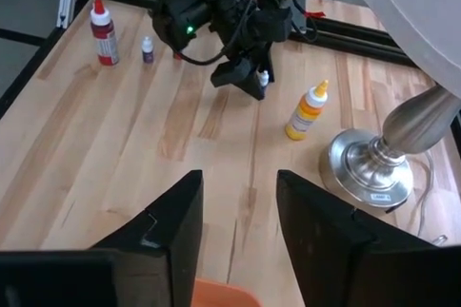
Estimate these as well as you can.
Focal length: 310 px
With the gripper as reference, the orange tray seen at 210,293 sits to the left.
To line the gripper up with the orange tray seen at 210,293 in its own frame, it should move 1.6 centimeters left and 20.2 centimeters down.
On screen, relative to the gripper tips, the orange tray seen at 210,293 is lower.
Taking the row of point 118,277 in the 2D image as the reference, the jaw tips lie above it.
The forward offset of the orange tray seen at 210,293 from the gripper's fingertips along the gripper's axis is 13.8 centimeters.
